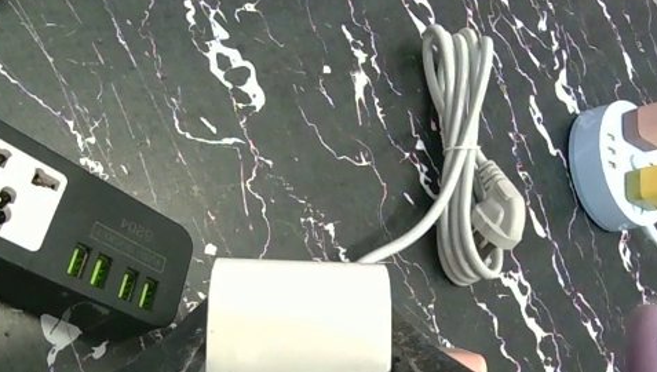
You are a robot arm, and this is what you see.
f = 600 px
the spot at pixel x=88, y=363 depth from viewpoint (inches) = 9.9
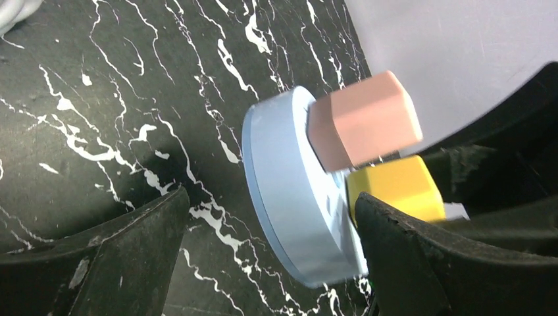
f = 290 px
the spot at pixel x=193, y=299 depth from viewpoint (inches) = 8.8
